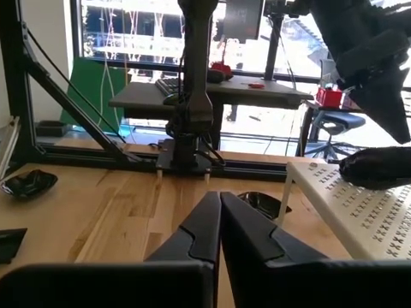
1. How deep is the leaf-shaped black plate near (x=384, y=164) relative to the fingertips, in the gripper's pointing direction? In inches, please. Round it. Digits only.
7
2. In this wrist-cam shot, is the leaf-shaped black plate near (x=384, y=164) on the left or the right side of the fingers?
right
